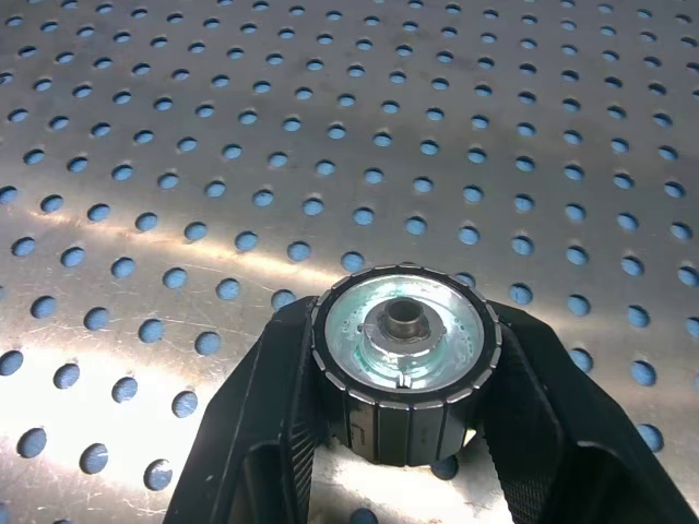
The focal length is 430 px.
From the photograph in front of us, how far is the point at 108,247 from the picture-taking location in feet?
0.421

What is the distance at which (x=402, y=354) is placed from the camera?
0.243ft

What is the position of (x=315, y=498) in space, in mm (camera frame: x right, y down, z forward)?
(-6, 52, 95)

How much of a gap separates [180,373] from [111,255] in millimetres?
44

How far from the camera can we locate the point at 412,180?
0.141m

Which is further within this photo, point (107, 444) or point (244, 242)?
point (244, 242)

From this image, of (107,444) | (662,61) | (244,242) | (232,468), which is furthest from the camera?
(662,61)

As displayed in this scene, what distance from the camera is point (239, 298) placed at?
120 mm

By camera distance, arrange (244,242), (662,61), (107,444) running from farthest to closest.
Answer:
(662,61) > (244,242) > (107,444)

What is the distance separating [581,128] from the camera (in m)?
0.154

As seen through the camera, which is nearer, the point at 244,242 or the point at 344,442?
the point at 344,442

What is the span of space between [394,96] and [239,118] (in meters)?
0.058

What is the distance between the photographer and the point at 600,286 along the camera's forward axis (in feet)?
0.407

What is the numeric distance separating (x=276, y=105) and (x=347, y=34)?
5.0cm

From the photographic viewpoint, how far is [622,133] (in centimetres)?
15.3

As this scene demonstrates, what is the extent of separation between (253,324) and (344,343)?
4.5 cm

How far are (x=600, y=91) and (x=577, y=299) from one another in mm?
93

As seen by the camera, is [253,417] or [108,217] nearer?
[253,417]

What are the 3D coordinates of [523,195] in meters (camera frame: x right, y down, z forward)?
(0.058, -0.022, 0.140)

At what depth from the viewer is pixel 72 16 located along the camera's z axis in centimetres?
18.4

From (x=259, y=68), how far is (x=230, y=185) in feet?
0.192

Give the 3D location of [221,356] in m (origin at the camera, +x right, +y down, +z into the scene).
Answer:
(-0.032, 0.024, 0.112)

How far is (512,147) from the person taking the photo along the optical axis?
0.149 meters
